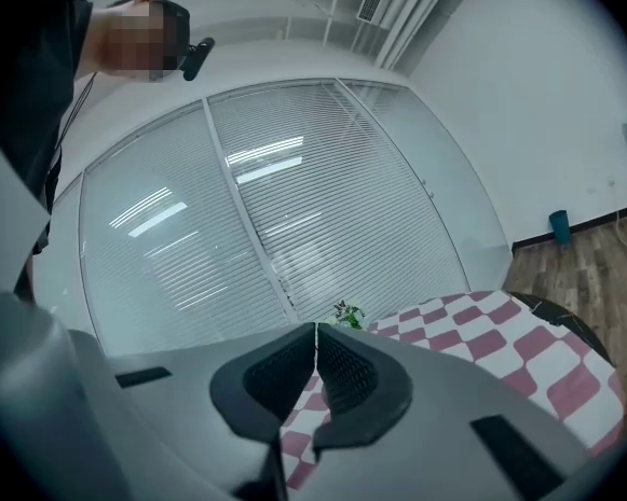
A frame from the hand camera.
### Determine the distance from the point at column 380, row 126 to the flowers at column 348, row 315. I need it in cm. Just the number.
128.0

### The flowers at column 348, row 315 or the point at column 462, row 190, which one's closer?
flowers at column 348, row 315

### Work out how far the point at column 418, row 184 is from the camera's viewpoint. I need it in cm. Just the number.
92.4

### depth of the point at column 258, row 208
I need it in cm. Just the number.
73.0

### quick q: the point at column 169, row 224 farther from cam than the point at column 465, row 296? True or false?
true

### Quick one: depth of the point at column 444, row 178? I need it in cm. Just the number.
100.3

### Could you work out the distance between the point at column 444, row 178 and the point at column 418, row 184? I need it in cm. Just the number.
36.5

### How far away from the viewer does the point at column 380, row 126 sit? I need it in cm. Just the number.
96.7

